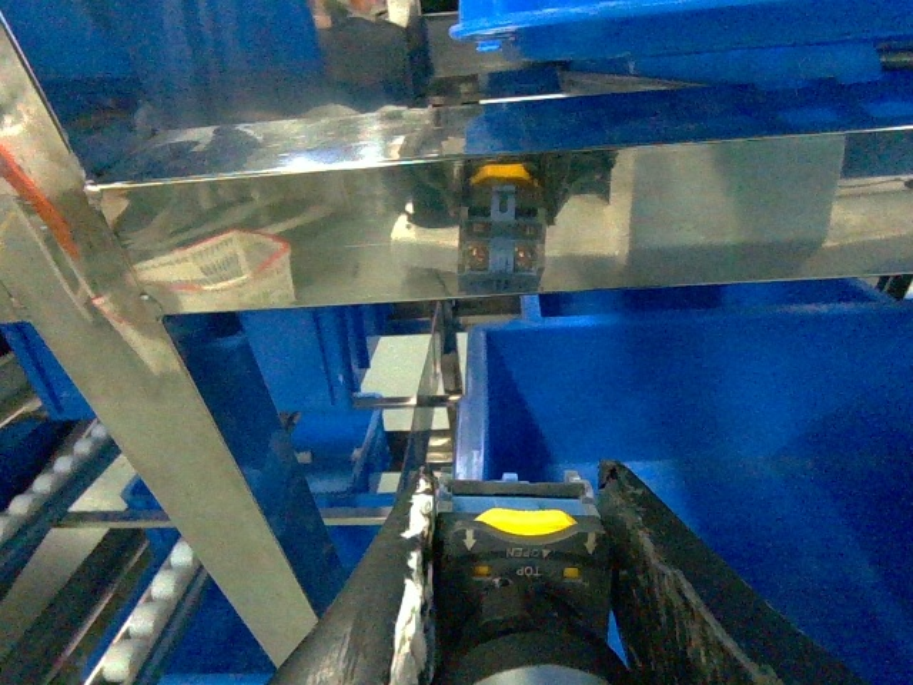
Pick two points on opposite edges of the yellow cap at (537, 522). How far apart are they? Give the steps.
True size ≈ 1.5 cm
Edges: (477, 521), (575, 524)
Apparent size = √((575 − 477)² + (524 − 521)²) = 98 px
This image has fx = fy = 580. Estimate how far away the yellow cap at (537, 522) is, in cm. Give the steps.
Depth = focal length × true size ÷ apparent size = 580 × 1.5 ÷ 98 = 8.9 cm
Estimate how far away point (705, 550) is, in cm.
7.3
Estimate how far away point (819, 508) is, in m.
0.544
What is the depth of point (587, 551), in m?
0.086
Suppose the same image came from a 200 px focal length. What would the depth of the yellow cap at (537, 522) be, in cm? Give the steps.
Depth = focal length × true size ÷ apparent size = 200 × 1.5 ÷ 98 = 3.1 cm
